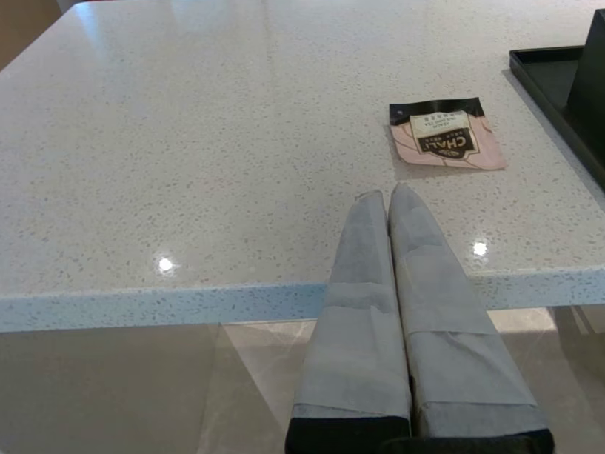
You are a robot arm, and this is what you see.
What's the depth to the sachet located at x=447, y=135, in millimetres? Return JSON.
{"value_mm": 416}

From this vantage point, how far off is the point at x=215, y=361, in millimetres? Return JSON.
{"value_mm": 1292}

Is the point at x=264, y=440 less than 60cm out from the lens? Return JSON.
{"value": false}

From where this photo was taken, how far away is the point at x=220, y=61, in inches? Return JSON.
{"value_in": 22.1}

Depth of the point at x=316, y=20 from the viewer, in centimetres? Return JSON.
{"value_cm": 62.2}

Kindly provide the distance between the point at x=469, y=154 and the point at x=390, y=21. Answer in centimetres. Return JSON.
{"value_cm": 29.0}

